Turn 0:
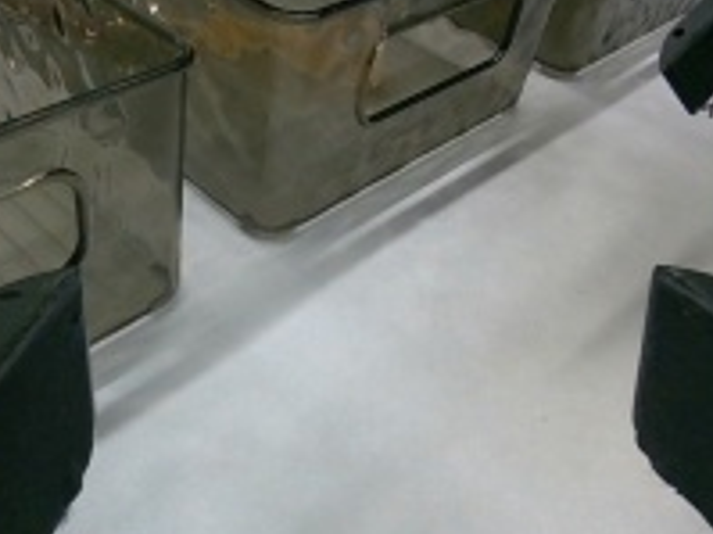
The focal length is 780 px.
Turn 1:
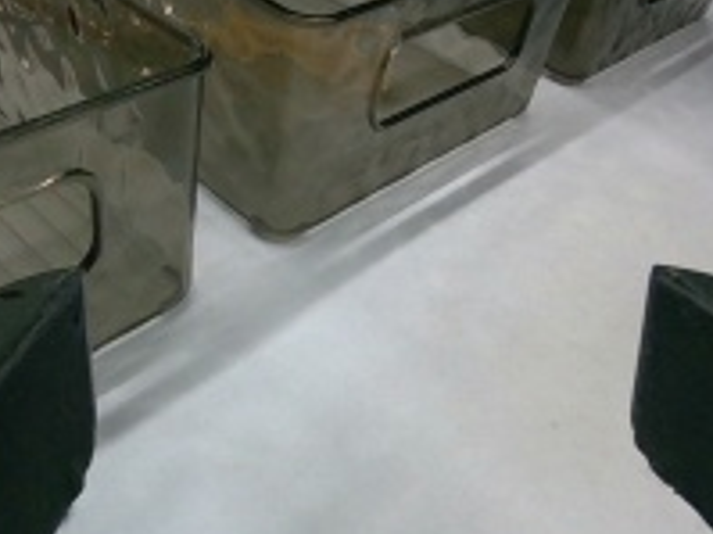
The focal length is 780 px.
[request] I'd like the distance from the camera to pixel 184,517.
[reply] 0.17 m
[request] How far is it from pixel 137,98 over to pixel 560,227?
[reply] 0.17 m
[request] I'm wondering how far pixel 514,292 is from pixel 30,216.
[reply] 0.15 m
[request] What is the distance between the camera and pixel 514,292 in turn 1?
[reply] 0.25 m
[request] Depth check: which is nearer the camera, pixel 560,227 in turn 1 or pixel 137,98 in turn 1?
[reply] pixel 137,98 in turn 1
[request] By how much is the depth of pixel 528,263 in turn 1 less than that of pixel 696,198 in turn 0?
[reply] 0.04 m
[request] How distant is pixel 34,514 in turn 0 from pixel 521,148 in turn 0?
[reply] 0.26 m
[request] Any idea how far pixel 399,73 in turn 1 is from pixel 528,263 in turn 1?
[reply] 0.12 m
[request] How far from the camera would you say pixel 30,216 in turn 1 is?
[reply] 0.23 m
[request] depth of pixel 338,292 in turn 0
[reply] 0.24 m
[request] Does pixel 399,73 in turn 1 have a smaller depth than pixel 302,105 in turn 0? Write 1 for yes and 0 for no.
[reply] 0
